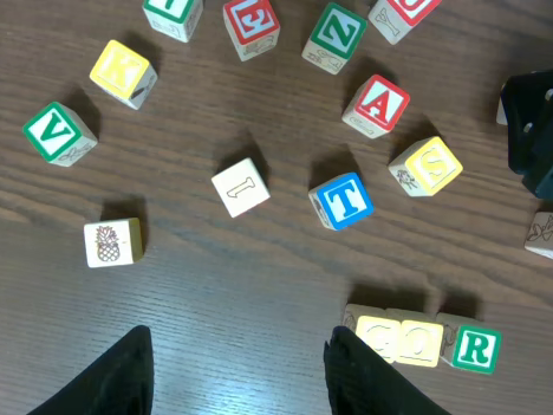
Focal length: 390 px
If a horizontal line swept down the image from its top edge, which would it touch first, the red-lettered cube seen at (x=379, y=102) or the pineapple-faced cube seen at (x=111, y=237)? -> the red-lettered cube
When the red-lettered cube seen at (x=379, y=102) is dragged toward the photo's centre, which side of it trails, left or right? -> right
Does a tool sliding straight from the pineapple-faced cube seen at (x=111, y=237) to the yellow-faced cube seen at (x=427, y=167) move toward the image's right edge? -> yes
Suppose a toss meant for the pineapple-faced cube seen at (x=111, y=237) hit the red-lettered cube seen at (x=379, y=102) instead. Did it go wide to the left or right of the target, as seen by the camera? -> right
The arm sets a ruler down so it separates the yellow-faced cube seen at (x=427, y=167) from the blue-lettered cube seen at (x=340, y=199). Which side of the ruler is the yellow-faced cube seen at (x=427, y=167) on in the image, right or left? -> right
